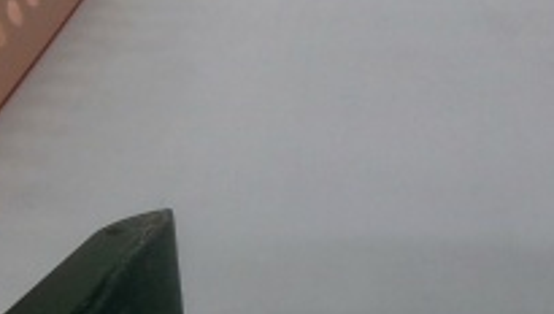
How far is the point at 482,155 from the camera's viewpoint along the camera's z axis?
0.569 ft

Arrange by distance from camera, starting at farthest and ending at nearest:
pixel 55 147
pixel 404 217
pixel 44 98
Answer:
1. pixel 44 98
2. pixel 55 147
3. pixel 404 217

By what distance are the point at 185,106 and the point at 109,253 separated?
0.14 m

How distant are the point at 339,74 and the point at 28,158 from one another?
0.11 metres

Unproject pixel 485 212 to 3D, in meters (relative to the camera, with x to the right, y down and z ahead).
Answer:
(0.058, 0.015, 0.157)

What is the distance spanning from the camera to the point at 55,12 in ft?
0.91

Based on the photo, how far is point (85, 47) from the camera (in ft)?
0.88

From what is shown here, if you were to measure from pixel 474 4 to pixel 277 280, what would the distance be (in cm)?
15.3

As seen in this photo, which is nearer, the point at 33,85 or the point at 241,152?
the point at 241,152

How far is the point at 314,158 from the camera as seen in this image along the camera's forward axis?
187 mm

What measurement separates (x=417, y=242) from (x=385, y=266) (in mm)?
12

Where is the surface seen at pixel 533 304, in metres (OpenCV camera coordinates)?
(0.062, 0.035, 0.132)

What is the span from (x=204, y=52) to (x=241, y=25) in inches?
0.93

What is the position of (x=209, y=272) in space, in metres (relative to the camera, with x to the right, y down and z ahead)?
(-0.018, 0.031, 0.161)

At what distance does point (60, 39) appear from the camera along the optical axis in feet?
0.91

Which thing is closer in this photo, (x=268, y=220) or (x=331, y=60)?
(x=268, y=220)

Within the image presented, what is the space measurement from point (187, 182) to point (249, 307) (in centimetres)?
5.4

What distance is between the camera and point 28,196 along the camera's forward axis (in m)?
0.20

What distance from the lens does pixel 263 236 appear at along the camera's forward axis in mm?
166

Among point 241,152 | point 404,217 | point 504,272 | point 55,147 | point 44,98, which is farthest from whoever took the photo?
point 44,98

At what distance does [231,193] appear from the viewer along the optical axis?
0.598ft

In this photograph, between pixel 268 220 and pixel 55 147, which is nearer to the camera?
pixel 268 220

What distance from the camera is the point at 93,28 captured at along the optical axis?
11.08 inches
